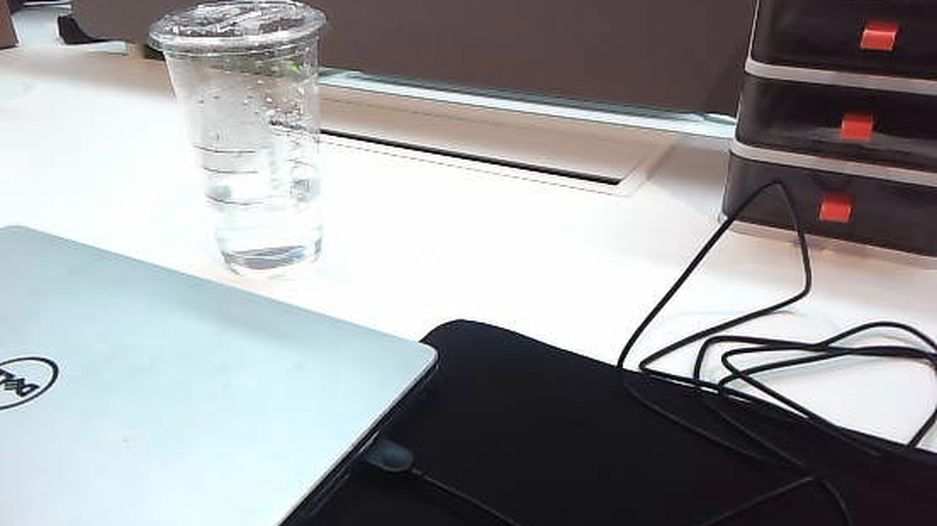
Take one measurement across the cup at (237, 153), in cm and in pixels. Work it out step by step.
True span: about 15.7 cm
Edges: (237, 0), (237, 272)
Apparent span = 272 - 0 = 272 px
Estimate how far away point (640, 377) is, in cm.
36.0
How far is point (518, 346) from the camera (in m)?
0.384
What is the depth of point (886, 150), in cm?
43.1
